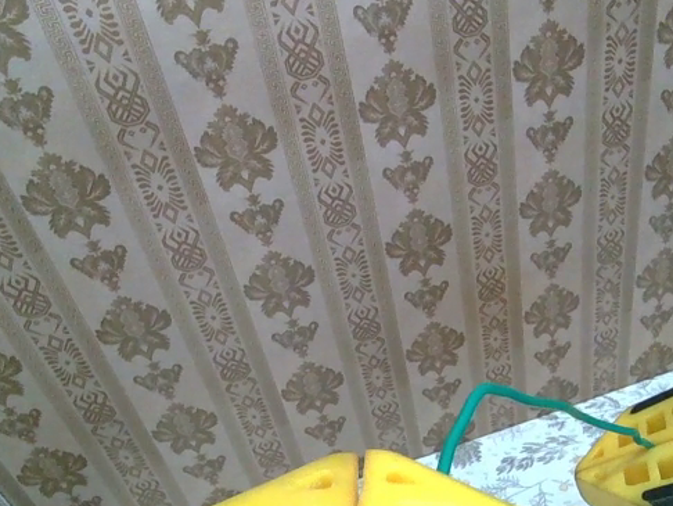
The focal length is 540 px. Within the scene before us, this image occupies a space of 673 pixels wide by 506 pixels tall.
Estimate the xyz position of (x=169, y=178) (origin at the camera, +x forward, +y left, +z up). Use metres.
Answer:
(0.453, 0.138, 0.061)

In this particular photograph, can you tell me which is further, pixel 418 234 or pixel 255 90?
pixel 418 234

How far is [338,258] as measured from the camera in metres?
0.519

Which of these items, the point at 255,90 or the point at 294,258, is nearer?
the point at 255,90

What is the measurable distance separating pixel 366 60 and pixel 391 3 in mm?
46

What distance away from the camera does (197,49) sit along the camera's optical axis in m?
0.416

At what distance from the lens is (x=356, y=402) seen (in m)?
0.603

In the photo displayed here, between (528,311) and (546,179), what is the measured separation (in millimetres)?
153

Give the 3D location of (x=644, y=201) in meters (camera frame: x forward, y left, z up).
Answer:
(0.566, -0.328, 0.054)

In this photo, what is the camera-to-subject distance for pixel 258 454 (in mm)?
605

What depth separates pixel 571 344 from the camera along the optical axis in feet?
2.079

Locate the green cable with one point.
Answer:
(522, 397)

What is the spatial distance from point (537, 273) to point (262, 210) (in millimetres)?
305

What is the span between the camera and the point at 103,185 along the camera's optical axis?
1.454 feet

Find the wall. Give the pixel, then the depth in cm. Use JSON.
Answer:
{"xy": [315, 155], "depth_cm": 47.1}

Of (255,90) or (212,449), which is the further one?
(212,449)

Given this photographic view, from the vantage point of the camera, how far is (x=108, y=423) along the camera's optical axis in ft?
1.783

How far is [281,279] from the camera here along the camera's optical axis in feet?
1.694

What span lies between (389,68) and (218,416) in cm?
38.6
